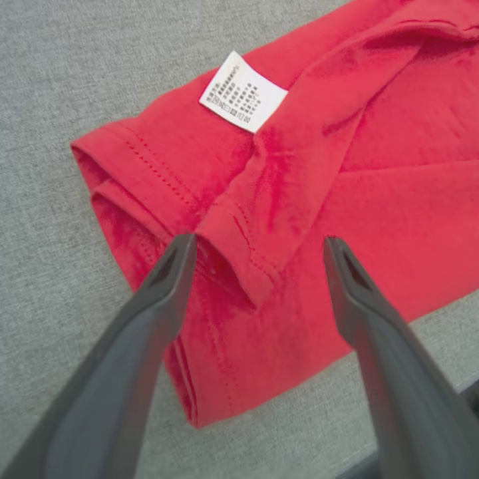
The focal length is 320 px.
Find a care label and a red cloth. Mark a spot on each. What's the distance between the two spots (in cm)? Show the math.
Care label: pixel (242, 97), depth ~ 14.2 cm
Red cloth: pixel (414, 157), depth ~ 17.1 cm
Offset across the image ~ 9.3 cm
Depth offset = 17.1 - 14.2 = 2.9 cm
Total distance = sqrt(offset across the image**2 + depth offset**2) = sqrt(9.3**2 + 2.9**2) = 9.7 cm
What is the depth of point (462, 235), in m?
0.171
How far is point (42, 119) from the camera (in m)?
0.136
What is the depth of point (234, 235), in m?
0.120
